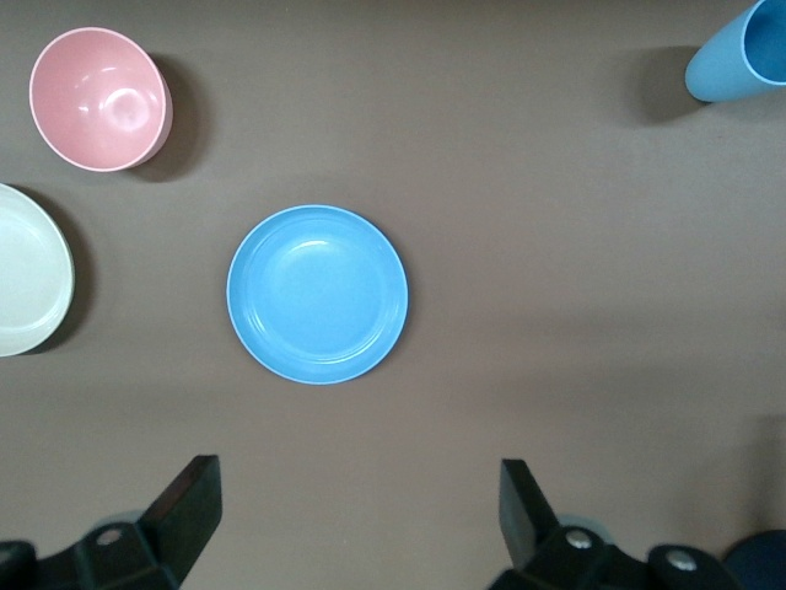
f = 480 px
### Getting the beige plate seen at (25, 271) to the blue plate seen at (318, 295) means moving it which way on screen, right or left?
right

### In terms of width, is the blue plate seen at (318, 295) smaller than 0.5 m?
Yes.

